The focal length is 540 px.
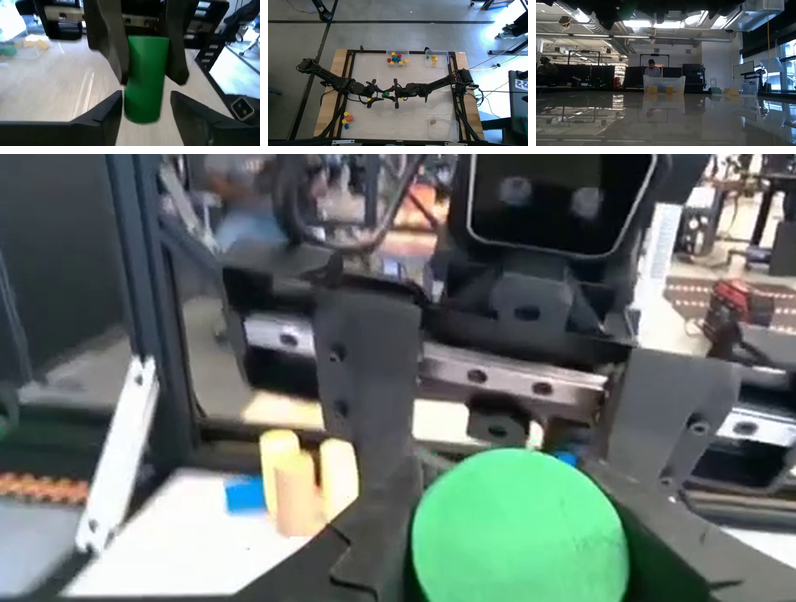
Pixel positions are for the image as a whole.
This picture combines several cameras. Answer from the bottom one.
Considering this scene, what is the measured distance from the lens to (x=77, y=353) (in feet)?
9.086

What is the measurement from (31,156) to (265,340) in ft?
9.516

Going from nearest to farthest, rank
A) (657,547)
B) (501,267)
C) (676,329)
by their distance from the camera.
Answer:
(657,547), (501,267), (676,329)

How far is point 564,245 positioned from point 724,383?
0.056 metres

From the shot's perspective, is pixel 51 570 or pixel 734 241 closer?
pixel 51 570

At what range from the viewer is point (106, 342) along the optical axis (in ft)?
9.655

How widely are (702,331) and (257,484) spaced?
3.587 meters

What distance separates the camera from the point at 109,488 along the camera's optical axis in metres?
0.430

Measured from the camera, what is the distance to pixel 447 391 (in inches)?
6.78

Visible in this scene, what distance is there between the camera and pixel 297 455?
0.429 meters

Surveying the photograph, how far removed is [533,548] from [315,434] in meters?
0.464

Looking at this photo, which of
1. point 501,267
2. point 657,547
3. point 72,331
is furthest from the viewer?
point 72,331

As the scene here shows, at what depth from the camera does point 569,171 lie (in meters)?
0.133

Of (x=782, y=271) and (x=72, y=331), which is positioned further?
(x=782, y=271)

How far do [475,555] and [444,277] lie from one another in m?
0.108

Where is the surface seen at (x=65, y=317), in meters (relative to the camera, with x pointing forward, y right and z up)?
(2.678, -1.565, 0.284)

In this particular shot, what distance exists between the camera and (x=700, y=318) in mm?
3481

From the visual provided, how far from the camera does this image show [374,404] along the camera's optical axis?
0.513 feet

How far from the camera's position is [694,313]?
3.551 meters

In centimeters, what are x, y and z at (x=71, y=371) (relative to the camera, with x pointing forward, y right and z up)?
(260.5, -150.4, 2.9)

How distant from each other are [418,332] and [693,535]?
93mm

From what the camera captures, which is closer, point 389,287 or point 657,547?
point 657,547

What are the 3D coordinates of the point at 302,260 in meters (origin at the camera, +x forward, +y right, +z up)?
(0.156, -0.026, 0.033)
